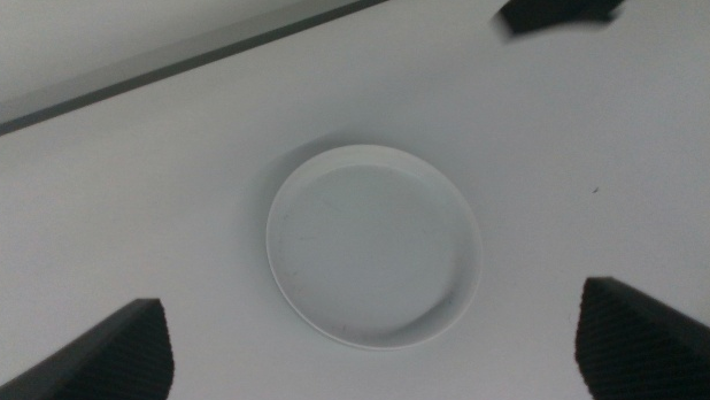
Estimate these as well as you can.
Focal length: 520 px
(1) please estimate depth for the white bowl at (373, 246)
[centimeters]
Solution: approx. 45.8 cm
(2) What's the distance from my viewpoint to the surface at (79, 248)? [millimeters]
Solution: approx. 414 mm
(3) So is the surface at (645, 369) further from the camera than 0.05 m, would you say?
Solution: yes
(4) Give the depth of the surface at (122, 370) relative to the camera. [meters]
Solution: approx. 0.098 m
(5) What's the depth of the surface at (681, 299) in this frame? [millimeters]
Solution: approx. 500 mm
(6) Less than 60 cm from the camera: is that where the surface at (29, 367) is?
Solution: yes
